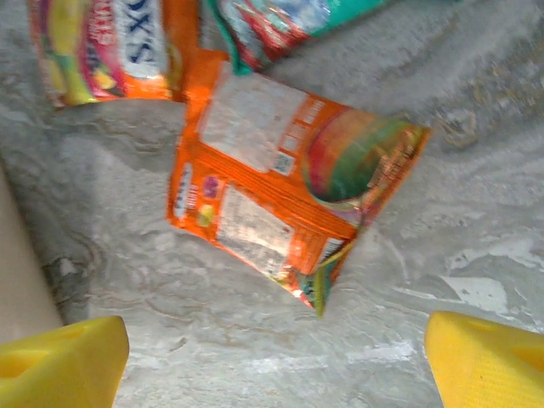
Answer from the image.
Moving the multicoloured packet seen at (286, 170) over to the small orange packet seen at (106, 50) requires a horizontal shift in the frame to the left.
In image terms, the vertical direction the small orange packet seen at (106, 50) must move to reach the multicoloured packet seen at (286, 170) is down.
